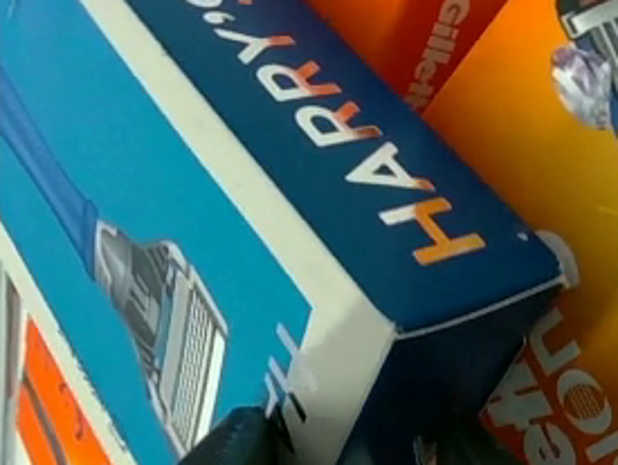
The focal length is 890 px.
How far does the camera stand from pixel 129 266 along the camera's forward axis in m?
0.172

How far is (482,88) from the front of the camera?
0.462 ft

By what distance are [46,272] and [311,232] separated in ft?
0.391

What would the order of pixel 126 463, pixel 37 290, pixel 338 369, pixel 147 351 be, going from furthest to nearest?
pixel 37 290 > pixel 126 463 > pixel 147 351 > pixel 338 369

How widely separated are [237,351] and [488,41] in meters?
0.062

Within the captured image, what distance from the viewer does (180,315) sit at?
0.513ft

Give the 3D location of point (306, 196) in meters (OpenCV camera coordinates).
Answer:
(0.000, -0.005, 0.121)

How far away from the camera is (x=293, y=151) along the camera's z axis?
0.421 feet

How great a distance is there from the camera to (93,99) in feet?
0.553

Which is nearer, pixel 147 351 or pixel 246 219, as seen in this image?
pixel 246 219

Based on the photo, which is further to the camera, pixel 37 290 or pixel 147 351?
pixel 37 290

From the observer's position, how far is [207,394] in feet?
0.503

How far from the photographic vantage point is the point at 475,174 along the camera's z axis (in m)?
0.131

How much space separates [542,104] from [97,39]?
0.259 feet

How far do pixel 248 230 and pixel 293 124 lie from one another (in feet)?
0.057

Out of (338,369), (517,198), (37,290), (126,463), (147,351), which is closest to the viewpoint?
(338,369)

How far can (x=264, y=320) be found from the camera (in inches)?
5.14

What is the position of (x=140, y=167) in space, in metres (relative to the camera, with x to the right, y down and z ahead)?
(-0.029, -0.011, 0.157)

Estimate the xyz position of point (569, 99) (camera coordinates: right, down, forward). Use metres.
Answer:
(0.037, -0.019, 0.126)

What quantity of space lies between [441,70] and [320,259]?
6.7cm

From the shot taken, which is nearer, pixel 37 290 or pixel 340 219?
pixel 340 219

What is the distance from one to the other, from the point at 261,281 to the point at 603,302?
50mm

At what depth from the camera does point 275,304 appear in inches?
5.00
